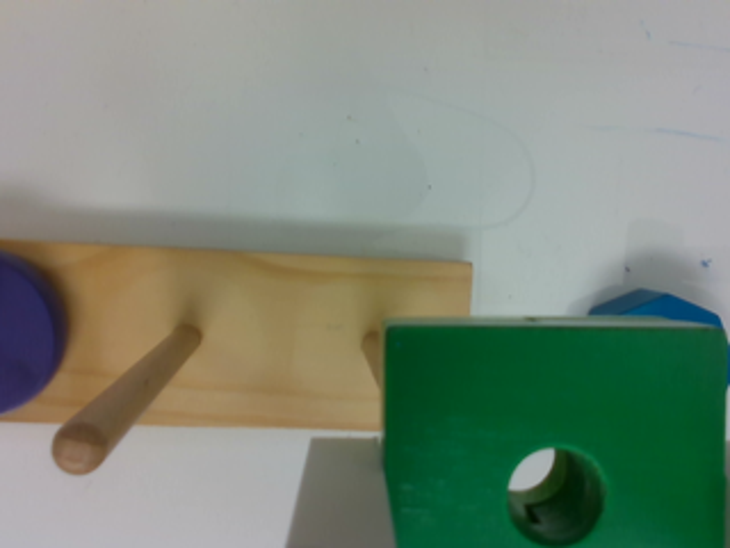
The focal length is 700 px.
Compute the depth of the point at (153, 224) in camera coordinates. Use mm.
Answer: ~353 millimetres.
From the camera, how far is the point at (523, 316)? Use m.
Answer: ~0.369 metres.
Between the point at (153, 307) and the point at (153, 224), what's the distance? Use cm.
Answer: ~4.4 centimetres.
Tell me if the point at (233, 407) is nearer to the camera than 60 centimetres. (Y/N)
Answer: Y.
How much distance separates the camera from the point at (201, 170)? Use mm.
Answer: ~352 millimetres.
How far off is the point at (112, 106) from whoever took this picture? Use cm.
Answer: ~34.8 centimetres.
